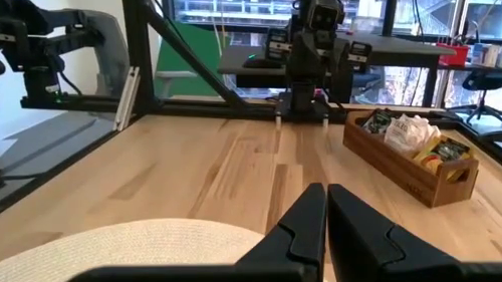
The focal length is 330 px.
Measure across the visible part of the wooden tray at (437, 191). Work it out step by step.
True span ≈ 23.4 cm
Opposite edges: (344, 133), (471, 191)
Span in pixels = √((471 - 344)² + (191 - 133)²) = 140 px
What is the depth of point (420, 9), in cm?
335.6
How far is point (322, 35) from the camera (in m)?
0.567
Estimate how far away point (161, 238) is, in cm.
35.3
